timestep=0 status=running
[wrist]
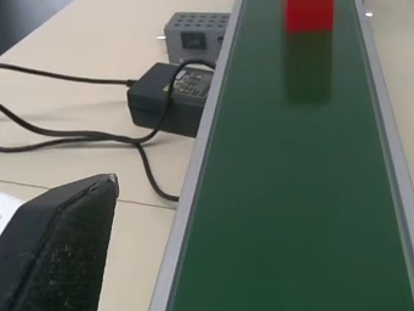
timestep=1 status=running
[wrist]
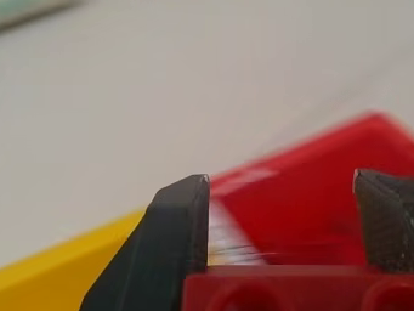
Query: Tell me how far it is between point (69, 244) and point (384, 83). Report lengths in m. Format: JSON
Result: {"estimate_m": 0.287}
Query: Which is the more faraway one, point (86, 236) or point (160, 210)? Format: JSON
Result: {"estimate": "point (86, 236)"}
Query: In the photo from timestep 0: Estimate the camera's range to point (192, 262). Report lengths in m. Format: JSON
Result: {"estimate_m": 0.186}
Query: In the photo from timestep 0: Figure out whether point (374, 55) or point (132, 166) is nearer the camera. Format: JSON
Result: {"estimate": "point (374, 55)"}
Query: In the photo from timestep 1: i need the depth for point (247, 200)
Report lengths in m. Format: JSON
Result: {"estimate_m": 0.214}
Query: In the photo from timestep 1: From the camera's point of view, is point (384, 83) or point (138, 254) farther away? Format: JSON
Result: {"estimate": "point (384, 83)"}
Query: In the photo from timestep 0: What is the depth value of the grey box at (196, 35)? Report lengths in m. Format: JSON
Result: {"estimate_m": 0.449}
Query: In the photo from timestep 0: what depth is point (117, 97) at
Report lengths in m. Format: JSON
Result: {"estimate_m": 0.431}
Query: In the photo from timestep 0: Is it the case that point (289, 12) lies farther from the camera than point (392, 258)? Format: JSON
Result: {"estimate": true}
